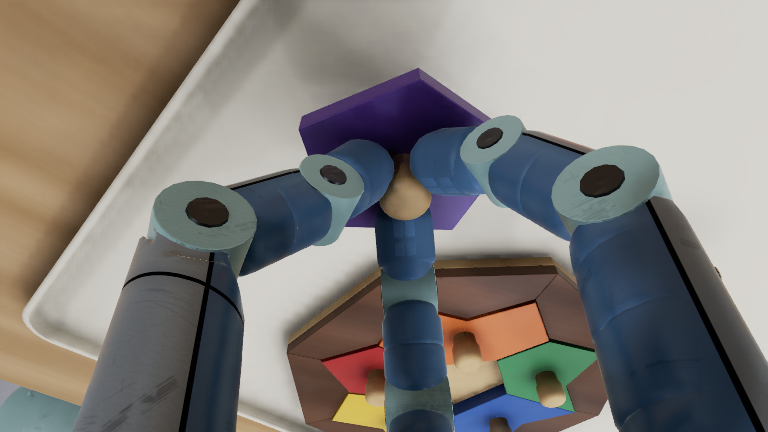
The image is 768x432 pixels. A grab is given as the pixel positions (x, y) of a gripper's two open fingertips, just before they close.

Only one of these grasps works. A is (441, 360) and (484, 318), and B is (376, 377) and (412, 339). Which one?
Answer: A

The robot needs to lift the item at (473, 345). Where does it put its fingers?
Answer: [[430, 345], [499, 336]]

